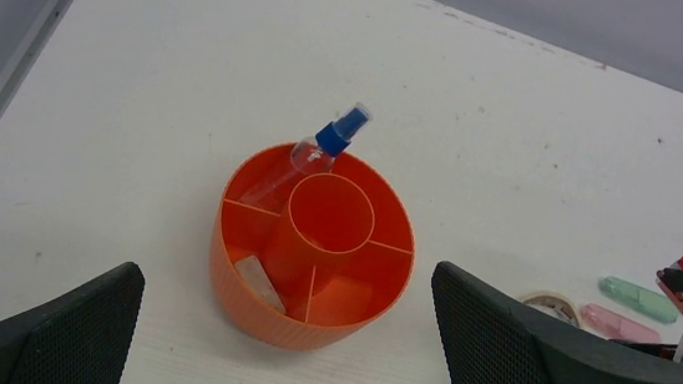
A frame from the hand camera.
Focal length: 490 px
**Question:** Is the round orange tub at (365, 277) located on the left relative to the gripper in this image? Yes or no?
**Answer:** no

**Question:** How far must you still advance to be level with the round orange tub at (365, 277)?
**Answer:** about 14.6 cm

